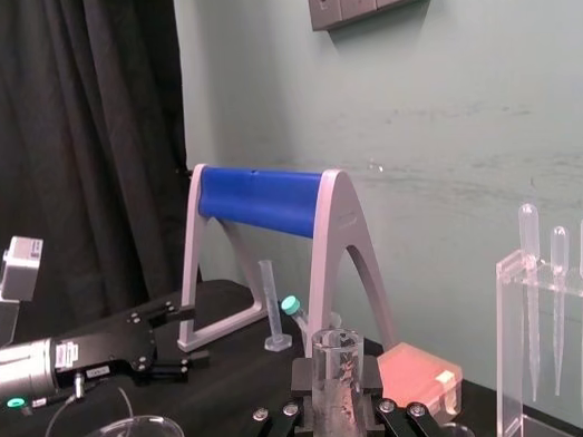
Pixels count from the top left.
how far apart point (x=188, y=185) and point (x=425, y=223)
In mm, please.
652 millimetres.
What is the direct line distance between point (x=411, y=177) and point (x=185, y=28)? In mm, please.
908 millimetres.
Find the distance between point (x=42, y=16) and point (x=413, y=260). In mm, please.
1008 millimetres.
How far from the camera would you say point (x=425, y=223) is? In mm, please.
826 millimetres.
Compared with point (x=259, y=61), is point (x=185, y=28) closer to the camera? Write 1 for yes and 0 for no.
0
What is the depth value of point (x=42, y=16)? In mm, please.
1037 millimetres.
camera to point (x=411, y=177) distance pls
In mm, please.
823 millimetres.
